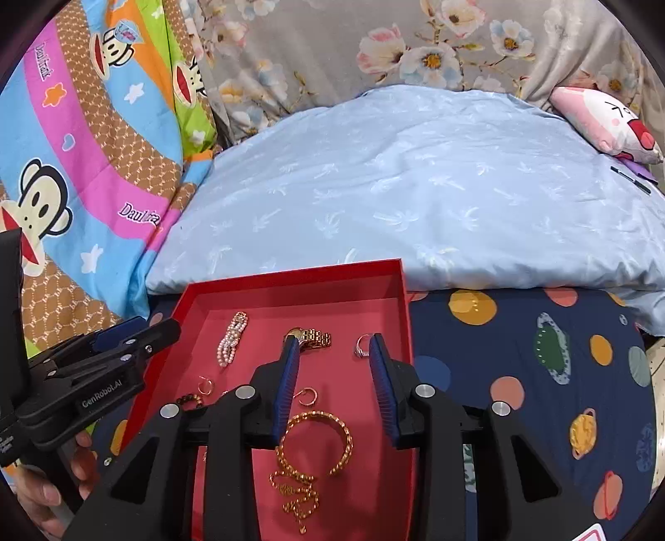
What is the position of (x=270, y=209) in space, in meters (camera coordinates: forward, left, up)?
(0.362, 0.094, 0.104)

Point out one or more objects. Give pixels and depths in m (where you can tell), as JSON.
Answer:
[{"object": "gold watch", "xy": [312, 336], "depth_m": 0.222}, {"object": "silver ring", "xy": [358, 348]}, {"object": "gold bangle", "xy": [318, 437]}, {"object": "navy planet-print sheet", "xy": [520, 375], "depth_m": 0.158}, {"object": "red tray", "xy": [399, 300]}, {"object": "pink plush", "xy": [611, 121]}]

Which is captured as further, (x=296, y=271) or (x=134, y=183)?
(x=134, y=183)

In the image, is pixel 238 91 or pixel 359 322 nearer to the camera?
pixel 359 322

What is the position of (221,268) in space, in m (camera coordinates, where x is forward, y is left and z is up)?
(0.291, 0.136, 0.014)

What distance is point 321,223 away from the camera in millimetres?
304

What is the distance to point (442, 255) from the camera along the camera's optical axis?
0.727ft

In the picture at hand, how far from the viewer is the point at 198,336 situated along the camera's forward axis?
272 mm

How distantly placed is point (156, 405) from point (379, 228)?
0.301m

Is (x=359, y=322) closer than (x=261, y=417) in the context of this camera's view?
No

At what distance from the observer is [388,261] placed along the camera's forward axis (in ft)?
0.707

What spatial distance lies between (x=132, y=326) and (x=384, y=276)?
228mm

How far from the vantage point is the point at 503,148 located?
1.225ft

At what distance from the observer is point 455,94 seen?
62.2cm

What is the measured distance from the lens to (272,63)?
0.655 metres

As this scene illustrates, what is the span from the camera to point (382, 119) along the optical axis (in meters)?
0.606

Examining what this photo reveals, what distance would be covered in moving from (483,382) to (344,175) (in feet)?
1.118

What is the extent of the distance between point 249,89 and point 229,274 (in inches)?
34.58
